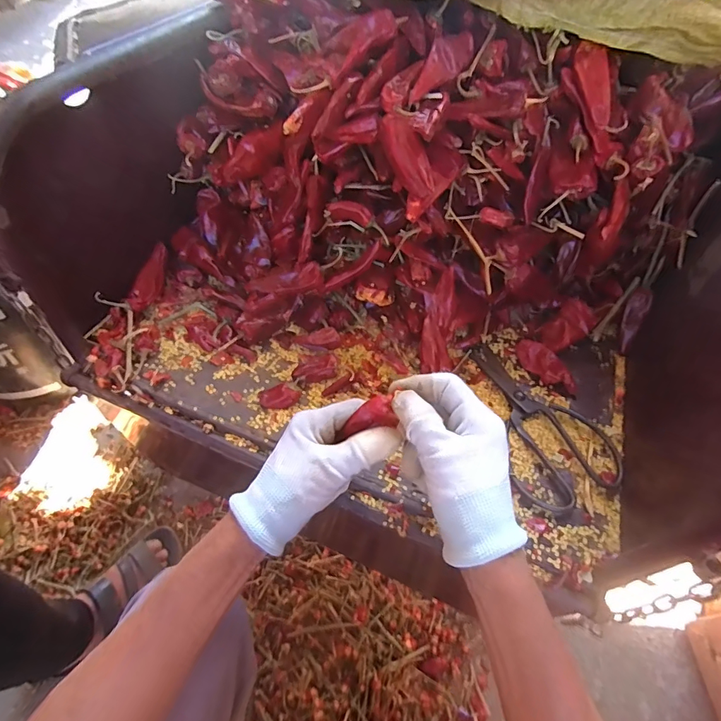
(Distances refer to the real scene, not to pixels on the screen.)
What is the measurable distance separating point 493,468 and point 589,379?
252mm

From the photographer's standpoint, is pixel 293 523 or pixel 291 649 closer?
pixel 293 523

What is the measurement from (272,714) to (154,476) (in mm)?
423

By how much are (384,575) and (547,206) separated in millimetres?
613

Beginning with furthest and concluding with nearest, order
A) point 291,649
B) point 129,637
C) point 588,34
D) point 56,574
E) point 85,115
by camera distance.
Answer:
point 56,574
point 291,649
point 588,34
point 85,115
point 129,637

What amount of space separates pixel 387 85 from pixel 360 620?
70.0 cm

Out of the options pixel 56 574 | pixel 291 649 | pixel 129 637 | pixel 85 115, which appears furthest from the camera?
pixel 56 574

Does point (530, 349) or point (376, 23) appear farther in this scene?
point (530, 349)

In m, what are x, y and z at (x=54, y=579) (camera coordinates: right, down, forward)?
(-0.500, 0.359, 0.713)

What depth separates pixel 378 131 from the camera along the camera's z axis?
1.360 ft

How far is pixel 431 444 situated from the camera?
0.29 m

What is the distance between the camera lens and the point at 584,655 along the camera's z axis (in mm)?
699

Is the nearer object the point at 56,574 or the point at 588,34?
the point at 588,34

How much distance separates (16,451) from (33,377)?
14.2 cm

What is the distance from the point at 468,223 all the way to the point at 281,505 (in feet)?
1.10

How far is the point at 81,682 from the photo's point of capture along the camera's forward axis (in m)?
0.27

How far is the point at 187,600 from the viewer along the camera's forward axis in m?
0.29

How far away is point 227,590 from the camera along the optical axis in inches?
11.95

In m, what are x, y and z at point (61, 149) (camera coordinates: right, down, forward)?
(-0.237, -0.168, 0.346)

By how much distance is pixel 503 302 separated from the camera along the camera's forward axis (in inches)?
19.51

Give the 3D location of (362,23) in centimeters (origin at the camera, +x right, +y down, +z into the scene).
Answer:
(0.1, -31.4, 40.7)

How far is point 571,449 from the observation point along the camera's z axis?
415 mm

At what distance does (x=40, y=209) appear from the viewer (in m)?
0.35
